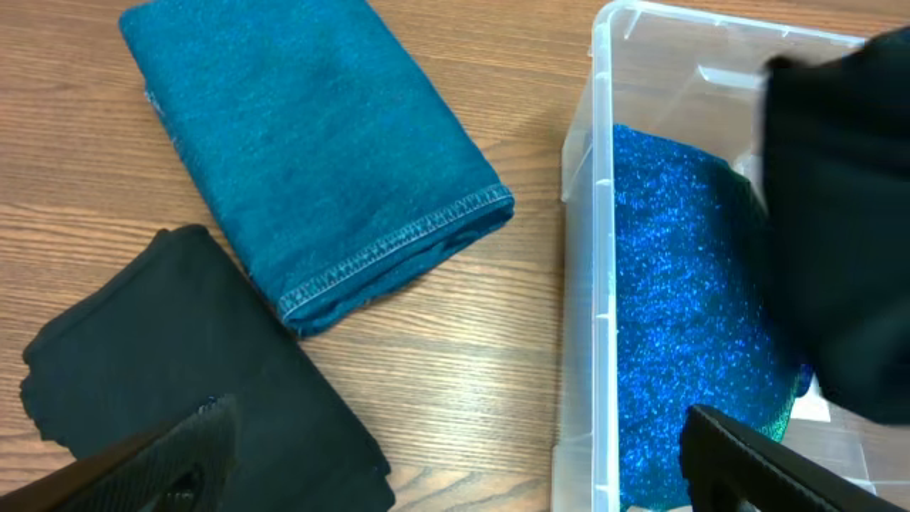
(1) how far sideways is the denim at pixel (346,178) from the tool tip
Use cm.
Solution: left: 8cm
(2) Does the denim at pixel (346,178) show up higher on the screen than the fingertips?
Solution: yes
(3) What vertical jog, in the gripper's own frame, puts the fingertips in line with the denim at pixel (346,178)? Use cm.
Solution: down: 2cm
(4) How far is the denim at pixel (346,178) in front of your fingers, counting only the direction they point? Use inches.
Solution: 10in
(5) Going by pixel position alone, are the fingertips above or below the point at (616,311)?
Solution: below
